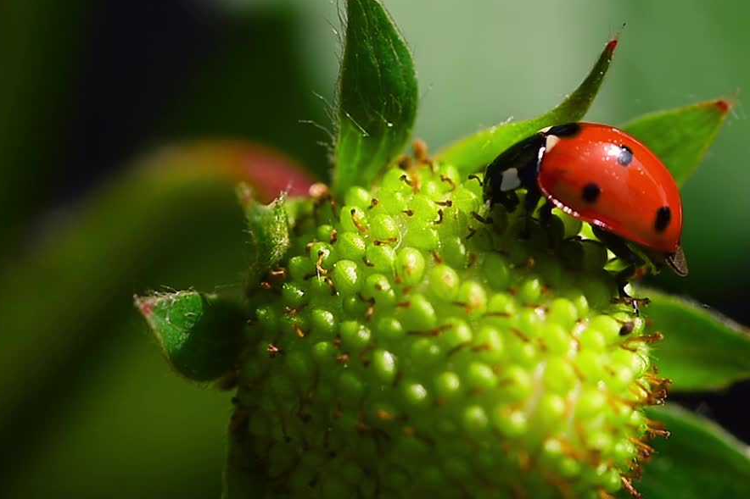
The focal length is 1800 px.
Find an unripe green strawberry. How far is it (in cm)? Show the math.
Pixel: (440, 352)
Edge pixels: (249, 335), (662, 384)
Apparent size = sqrt((662 - 249)^2 + (384 - 335)^2) = 416 px
Physical size ≈ 1.5 cm
Depth = focal length * physical size / apparent size = 1800 * 1.5 / 416 = 6.5 cm
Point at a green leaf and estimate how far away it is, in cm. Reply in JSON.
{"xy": [372, 91], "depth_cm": 6.7}
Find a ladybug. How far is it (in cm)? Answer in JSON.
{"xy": [596, 190], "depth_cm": 6.4}
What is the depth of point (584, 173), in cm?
6.3
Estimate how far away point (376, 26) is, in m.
0.065
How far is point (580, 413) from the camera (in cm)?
6.3
